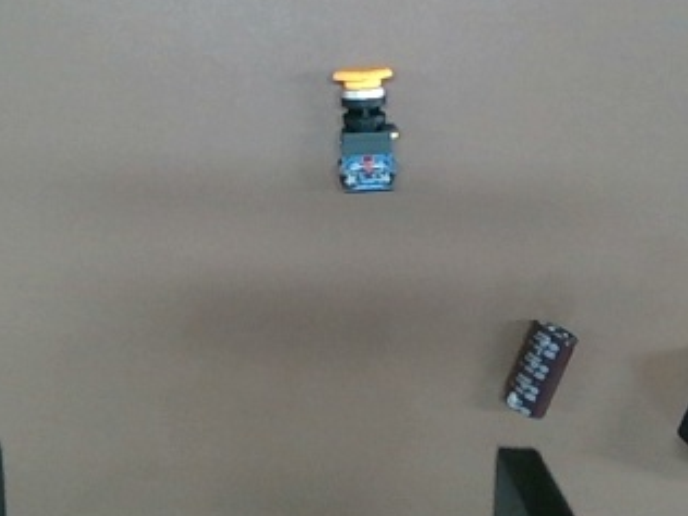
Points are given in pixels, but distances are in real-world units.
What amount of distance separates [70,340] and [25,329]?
0.108 ft

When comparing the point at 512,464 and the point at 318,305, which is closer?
the point at 512,464

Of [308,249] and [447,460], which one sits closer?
[308,249]

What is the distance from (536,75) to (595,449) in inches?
10.84

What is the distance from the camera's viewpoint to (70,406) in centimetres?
60.8

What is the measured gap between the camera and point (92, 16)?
0.54 m

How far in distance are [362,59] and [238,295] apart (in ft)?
0.60

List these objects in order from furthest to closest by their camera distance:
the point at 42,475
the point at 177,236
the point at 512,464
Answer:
the point at 42,475 → the point at 177,236 → the point at 512,464

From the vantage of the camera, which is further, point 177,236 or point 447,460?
point 447,460

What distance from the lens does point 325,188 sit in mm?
576

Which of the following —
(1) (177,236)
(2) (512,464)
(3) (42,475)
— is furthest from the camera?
(3) (42,475)

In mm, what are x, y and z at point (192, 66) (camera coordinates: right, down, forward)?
(-101, -128, 551)

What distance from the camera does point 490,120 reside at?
0.57 metres

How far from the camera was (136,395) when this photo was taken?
1.995ft

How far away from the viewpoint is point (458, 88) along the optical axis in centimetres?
56.3

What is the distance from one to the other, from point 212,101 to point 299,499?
295mm

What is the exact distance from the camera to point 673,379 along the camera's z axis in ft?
2.05

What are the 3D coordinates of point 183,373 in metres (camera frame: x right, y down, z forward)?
(-0.114, 0.081, 0.606)

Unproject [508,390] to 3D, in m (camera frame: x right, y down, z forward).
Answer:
(0.115, 0.092, 0.609)

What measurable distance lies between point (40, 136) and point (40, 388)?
0.18m

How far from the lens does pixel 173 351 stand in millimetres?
601

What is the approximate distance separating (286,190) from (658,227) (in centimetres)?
26.0

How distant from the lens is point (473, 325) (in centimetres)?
60.6
